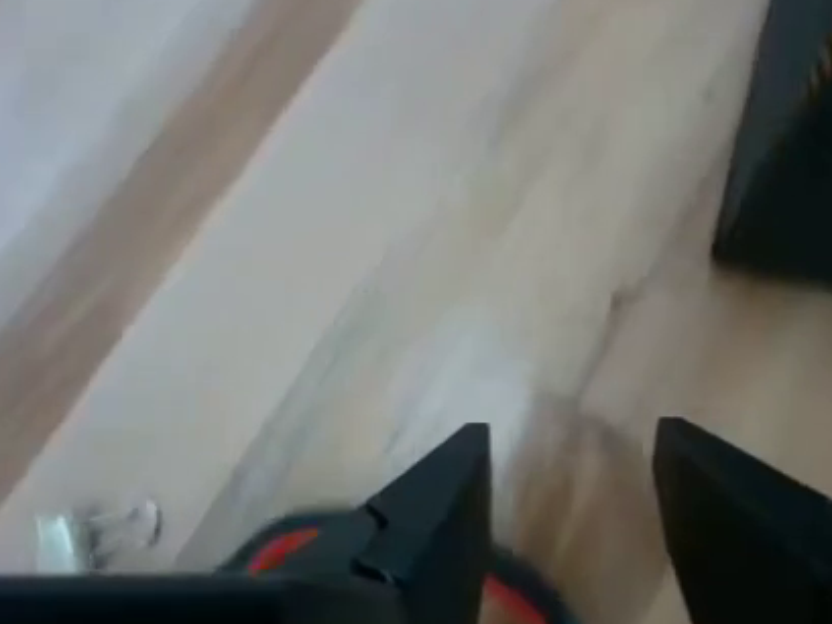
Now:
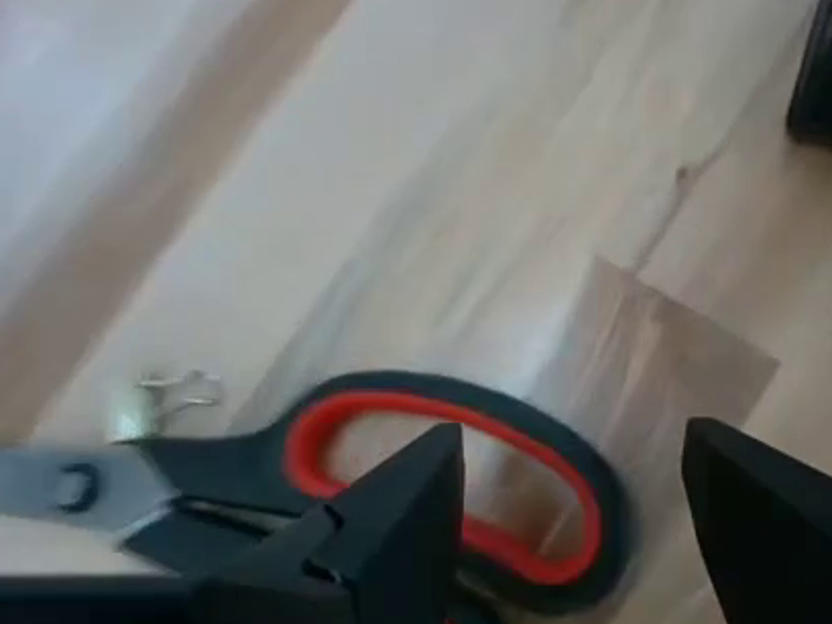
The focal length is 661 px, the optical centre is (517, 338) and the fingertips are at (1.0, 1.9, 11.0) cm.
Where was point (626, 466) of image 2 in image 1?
[573, 601]
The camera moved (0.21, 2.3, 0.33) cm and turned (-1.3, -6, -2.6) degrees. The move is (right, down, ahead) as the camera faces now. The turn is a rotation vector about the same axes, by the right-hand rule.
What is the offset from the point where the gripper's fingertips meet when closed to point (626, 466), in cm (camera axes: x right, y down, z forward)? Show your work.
Match in image 1: (573, 601)
Lens distortion: small
With the camera's turn undone = (573, 601) rotated by (1.3, 6, 2.6) degrees = (631, 591)
Disparity in y = 591 - 466 = 125 px
Pixels from centre = 591 - 338 = 253 px
Depth = (focal length · move down - pixels from centre · move ahead) / disparity = (661 · 2.3 - 253 · 0.33) / 125 = (1520.3 - 83.49) / 125 = 1436.81 / 125 = 11.5 cm
Right of the camera = (x - centre x) · depth / focal length = (626 - 517) · 11.5 / 661 = 1.9 cm
Down from the camera = (y - centre y) · depth / focal length = (466 - 338) · 11.5 / 661 = 2.2 cm
From the fingertips = (right, down, depth) - fingertips = (1.9, 2.2, 11.5) - (1.0, 1.9, 11.0) = (0.9, 0.3, 0.5) cm
Between the fingers? yes
